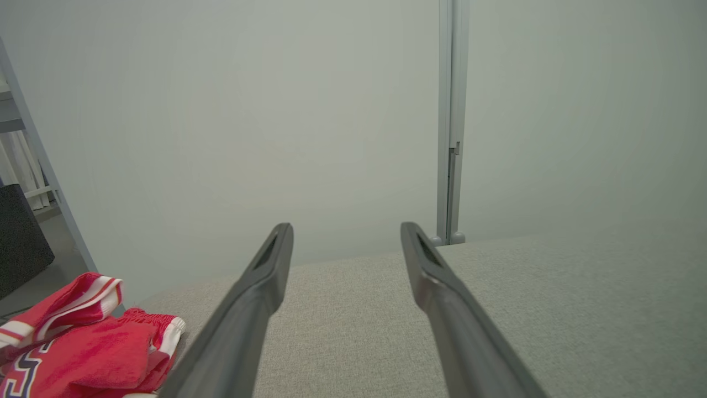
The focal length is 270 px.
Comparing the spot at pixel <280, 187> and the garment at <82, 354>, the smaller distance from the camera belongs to the garment at <82, 354>.
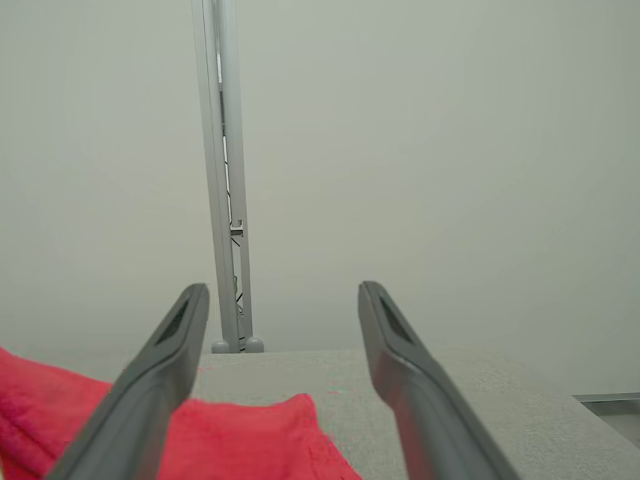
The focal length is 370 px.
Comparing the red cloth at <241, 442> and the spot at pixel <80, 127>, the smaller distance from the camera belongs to the red cloth at <241, 442>.
